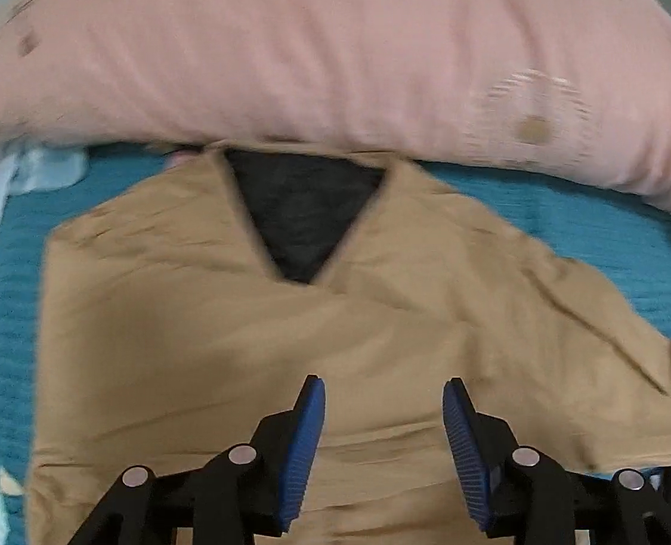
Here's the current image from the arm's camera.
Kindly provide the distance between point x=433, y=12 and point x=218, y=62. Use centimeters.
15.1 centimeters

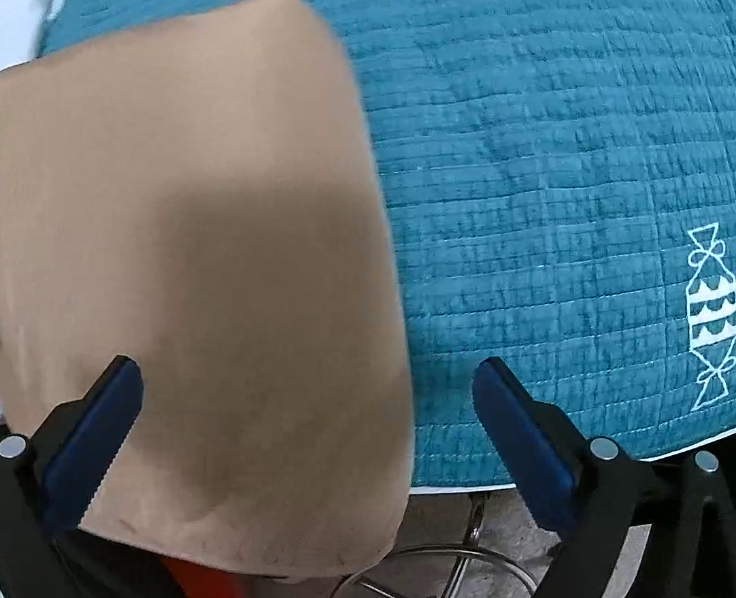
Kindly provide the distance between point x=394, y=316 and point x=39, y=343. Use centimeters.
15.7 centimeters

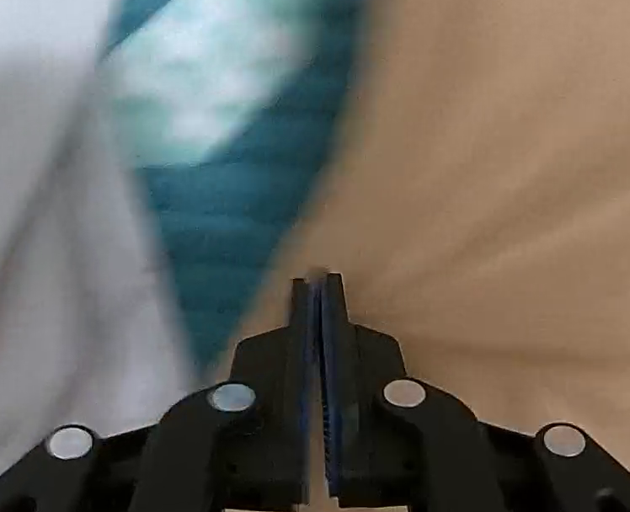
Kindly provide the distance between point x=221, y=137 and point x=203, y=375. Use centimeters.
9.2 centimeters

